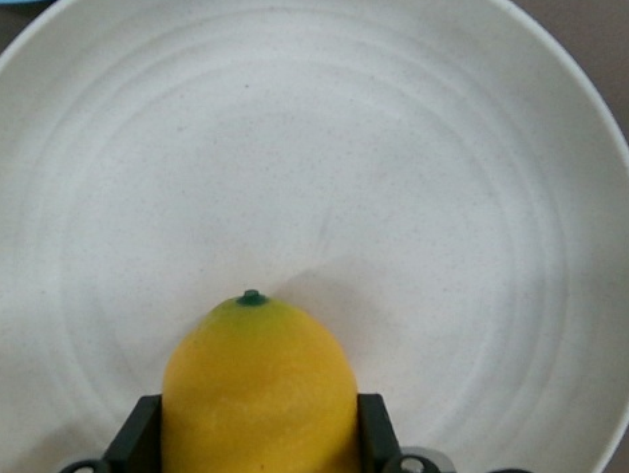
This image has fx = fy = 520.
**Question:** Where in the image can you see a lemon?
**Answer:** (256, 422)

